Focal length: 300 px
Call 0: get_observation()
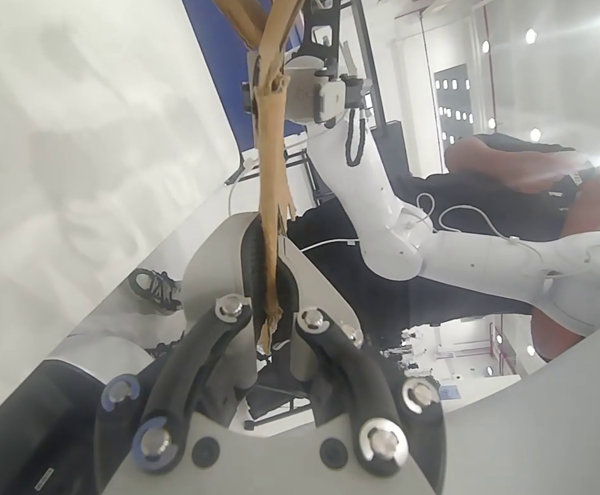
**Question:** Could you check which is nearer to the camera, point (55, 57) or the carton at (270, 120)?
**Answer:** The carton at (270, 120).

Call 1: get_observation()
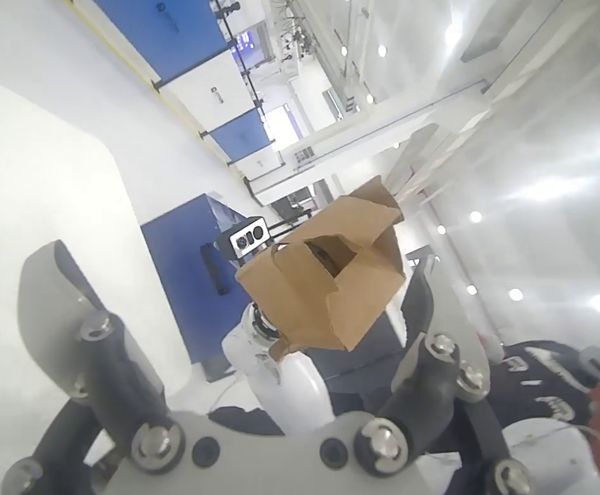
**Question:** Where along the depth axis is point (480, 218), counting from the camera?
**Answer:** Approximately 7.00 m.

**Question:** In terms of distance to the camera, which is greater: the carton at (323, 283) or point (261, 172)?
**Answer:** Point (261, 172).

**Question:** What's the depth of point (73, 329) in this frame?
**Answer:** Approximately 0.07 m.

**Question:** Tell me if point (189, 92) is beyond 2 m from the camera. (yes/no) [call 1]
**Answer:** Yes.

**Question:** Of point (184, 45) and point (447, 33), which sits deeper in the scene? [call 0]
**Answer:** Point (447, 33).

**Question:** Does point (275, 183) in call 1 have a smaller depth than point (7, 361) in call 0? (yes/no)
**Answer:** No.

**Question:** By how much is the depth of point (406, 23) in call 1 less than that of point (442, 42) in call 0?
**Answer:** 1.24 m.

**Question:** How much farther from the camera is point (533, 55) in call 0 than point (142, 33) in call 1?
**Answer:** 2.72 m.

